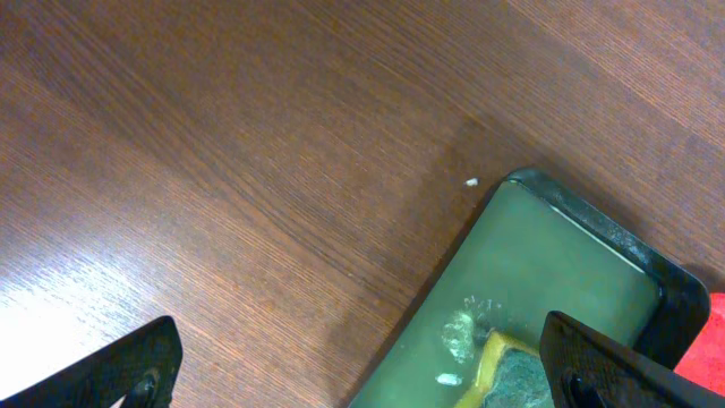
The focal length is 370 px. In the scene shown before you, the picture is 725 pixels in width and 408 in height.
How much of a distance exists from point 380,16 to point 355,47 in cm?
3.4

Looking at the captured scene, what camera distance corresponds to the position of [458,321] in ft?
1.007

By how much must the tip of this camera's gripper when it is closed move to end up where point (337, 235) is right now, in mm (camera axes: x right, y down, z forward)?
(-21, -9, 211)

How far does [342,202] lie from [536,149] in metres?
0.170

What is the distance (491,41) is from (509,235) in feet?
0.541

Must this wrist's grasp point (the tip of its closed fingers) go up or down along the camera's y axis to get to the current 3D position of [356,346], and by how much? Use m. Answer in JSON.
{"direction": "down", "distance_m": 0.084}

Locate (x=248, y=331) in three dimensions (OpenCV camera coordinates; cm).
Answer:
(-9.5, 10.5, 30.4)

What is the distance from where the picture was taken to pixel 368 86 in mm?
308

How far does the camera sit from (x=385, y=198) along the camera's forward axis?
30.8 cm

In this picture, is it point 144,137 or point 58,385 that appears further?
point 144,137

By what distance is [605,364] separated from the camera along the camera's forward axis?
7.1cm

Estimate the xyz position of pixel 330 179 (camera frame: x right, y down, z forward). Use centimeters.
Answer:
(-2.8, -2.1, 30.6)

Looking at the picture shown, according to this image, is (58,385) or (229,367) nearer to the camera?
(58,385)

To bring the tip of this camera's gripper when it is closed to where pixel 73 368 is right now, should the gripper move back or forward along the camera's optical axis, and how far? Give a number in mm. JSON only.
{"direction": "back", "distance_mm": 29}

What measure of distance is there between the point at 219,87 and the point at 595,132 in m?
0.321

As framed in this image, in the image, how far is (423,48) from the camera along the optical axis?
0.310 m

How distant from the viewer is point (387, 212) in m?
0.308

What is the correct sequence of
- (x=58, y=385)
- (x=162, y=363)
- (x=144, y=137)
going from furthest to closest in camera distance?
1. (x=144, y=137)
2. (x=162, y=363)
3. (x=58, y=385)

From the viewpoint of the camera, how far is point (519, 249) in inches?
12.11

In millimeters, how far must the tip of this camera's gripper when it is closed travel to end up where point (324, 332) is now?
225

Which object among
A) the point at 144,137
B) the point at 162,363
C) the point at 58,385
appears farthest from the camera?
the point at 144,137

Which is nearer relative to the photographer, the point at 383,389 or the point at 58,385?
the point at 58,385

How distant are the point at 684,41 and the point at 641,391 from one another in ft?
1.257

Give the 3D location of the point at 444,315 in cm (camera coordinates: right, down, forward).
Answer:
(6.8, 9.2, 30.6)

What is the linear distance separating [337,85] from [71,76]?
22.0 cm

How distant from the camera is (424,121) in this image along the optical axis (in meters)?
0.309

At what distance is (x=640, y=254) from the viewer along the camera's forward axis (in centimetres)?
28.8
